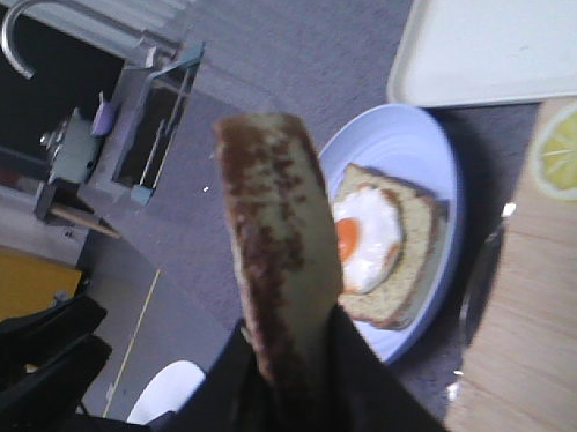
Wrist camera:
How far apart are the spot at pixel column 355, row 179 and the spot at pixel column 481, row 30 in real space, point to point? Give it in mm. It's about 149 millimeters.
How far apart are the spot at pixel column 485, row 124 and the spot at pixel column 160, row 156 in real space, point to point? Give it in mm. It's about 920 millimeters.
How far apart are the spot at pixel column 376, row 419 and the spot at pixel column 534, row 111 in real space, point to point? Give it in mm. It's about 338 millimeters.
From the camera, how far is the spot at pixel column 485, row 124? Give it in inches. Estimated at 15.8 inches.
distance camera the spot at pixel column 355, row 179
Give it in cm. Roughly 47.3 centimeters from the viewpoint.
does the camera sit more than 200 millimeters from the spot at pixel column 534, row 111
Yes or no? yes
